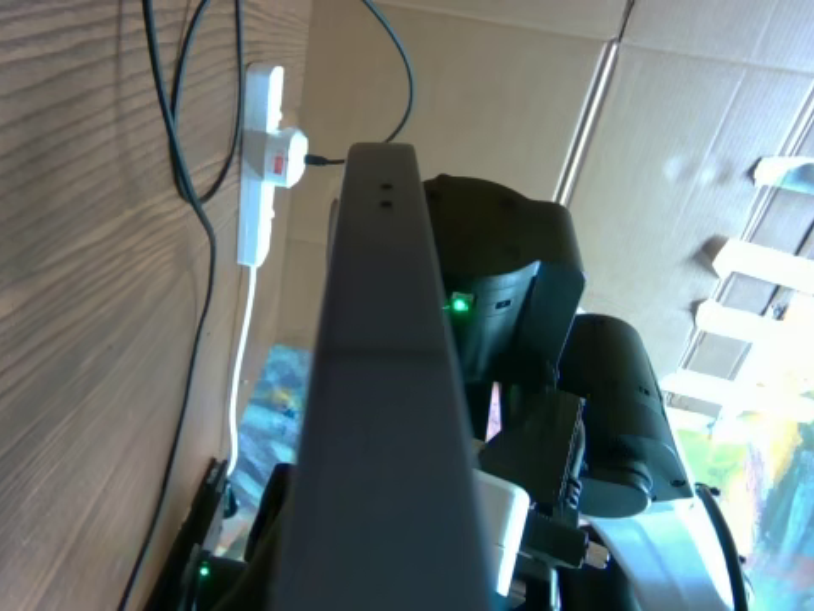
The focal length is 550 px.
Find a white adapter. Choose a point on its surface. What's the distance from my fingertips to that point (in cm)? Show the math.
Where the fingertips would meet: pixel (331, 501), depth ≈ 9.5 cm
White adapter: pixel (273, 146), depth ≈ 52.6 cm
Ahead = object depth - fingertip depth = 52.6 - 9.5 = 43.1 cm
Right of the fingertips ≈ -6.0 cm
Down from the fingertips ≈ -18.6 cm
Distance = sqrt(ahead^2 + right^2 + down^2) = sqrt(43.1^2 + (-6.0)^2 + (-18.6)^2) = 47.3 cm
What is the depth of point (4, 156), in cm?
19.8
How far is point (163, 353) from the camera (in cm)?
40.8
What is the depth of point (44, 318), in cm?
24.2
